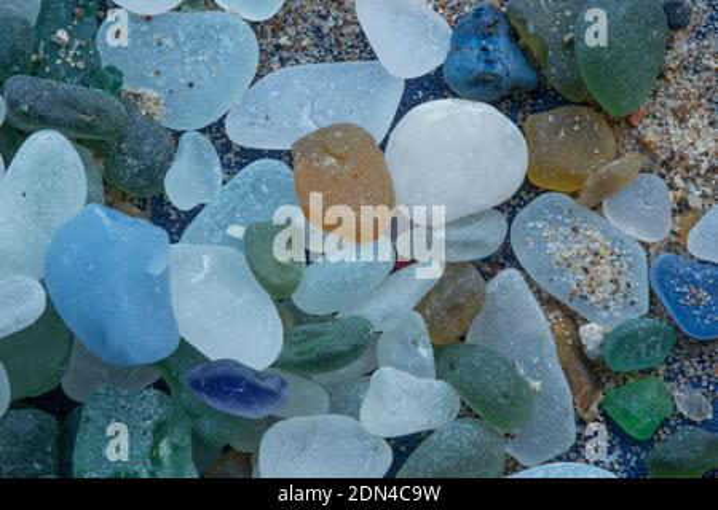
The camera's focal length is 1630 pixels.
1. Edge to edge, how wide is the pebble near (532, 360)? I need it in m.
Looks like 0.014 metres.
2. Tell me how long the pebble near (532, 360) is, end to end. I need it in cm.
It comes to about 3.0 centimetres.
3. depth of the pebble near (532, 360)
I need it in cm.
The camera is 25.7 centimetres from the pebble near (532, 360).
